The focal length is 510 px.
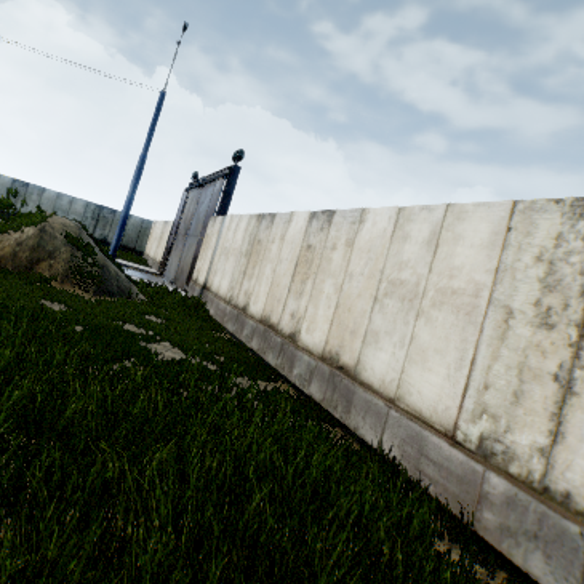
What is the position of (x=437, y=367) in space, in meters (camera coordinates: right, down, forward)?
(1.83, 0.92, 7.00)

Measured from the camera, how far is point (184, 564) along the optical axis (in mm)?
3114

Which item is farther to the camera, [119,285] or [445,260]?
[119,285]

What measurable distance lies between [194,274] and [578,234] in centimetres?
1790

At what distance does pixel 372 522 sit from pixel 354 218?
6.08 metres

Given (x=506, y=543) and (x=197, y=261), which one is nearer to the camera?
(x=506, y=543)

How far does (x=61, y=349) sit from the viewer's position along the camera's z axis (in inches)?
273

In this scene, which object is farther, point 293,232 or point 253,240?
point 253,240

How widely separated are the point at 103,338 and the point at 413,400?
555cm

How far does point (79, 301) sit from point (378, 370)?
7970 mm

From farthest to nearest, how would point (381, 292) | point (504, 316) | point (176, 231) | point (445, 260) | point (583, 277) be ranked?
point (176, 231)
point (381, 292)
point (445, 260)
point (504, 316)
point (583, 277)

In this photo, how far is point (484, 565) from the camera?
216 inches

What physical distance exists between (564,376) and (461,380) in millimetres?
1344

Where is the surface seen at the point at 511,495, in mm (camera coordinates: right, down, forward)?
(2117, 1953, 5595)

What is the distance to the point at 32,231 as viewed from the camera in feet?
46.5

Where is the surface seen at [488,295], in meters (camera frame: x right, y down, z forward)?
(2.33, 0.00, 6.49)

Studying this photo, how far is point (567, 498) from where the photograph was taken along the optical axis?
512 centimetres

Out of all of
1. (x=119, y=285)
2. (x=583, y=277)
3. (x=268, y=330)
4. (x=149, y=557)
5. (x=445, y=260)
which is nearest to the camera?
(x=149, y=557)

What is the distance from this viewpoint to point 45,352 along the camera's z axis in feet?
21.8

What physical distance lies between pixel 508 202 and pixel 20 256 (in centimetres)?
1258

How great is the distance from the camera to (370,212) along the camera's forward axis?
9.53 meters

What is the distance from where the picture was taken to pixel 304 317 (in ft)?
35.8

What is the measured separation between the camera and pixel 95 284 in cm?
1451
